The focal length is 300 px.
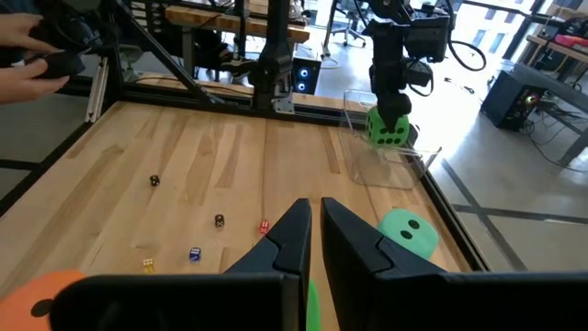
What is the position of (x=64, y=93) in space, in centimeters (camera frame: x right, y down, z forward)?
(-55.0, -16.9, 71.7)

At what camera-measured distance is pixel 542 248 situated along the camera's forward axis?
5.833 feet

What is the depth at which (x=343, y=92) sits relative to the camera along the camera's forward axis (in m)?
3.146

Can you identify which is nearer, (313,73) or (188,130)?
(188,130)

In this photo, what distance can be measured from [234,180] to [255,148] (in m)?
0.120

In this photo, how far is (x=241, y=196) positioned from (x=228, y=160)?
107 mm

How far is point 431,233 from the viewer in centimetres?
42.7

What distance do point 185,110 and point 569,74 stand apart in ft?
13.217

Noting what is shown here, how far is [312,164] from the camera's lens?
655mm

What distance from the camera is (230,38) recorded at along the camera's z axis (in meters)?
2.040

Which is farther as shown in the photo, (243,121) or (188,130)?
(243,121)

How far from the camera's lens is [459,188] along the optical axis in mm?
2135

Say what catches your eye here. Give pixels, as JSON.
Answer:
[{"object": "clear container", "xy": [390, 161]}]

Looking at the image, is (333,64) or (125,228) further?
(333,64)

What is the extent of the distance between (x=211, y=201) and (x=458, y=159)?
8.218 ft

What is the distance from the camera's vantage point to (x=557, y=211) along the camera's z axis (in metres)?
2.106

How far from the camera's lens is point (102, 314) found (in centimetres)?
3.6

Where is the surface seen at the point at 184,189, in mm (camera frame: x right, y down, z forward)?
(-191, 47, 529)
